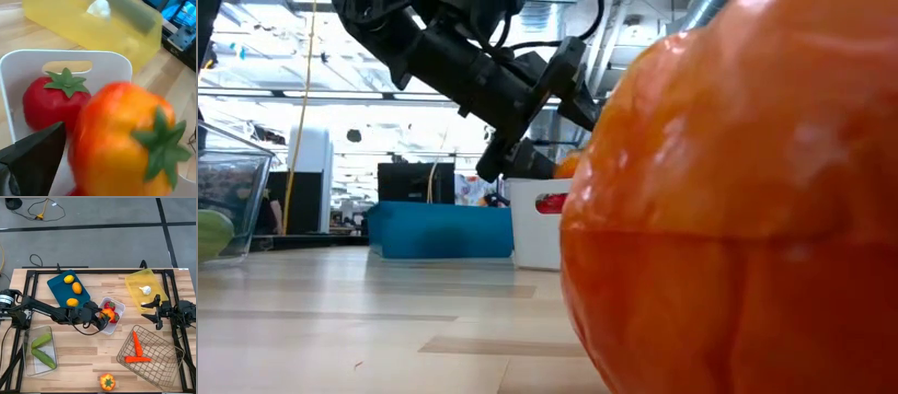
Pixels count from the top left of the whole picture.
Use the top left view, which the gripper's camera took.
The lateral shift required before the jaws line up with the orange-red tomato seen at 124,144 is 0.005 metres to the left.
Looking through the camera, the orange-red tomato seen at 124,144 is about 0.087 metres away.
